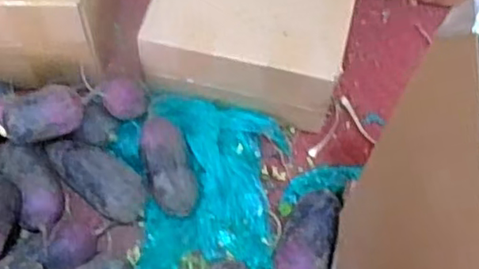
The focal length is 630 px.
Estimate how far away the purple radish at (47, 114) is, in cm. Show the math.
Edge pixels: (3, 127), (82, 100)
Physical size ≈ 10.6 cm
Size in pixels = √((82 - 3)² + (127 - 100)²) = 83 px
Distance = focal length · physical size / size in pixels = 630 · 10.6 / 83 = 80.5 cm
